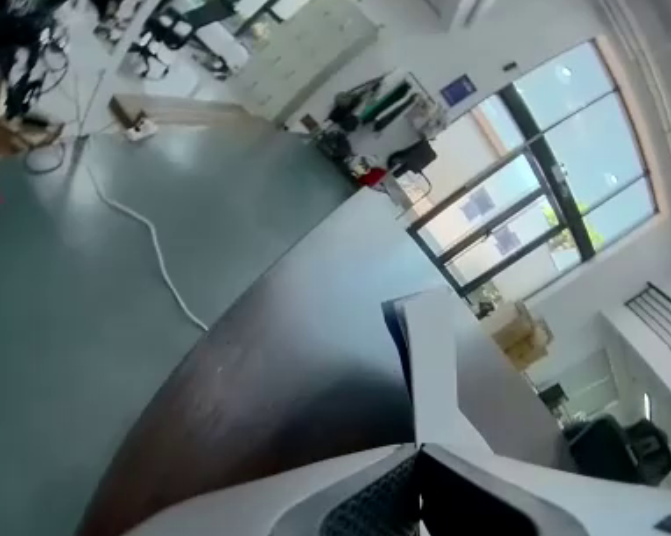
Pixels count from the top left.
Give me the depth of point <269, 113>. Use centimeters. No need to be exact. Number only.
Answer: 360
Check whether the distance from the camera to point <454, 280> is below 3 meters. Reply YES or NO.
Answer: NO.
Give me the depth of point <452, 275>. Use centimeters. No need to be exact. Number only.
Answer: 467
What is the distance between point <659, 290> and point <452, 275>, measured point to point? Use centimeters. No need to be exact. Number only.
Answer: 458
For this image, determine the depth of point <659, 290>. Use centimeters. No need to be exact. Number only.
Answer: 280
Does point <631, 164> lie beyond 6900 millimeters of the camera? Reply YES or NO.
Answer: NO.
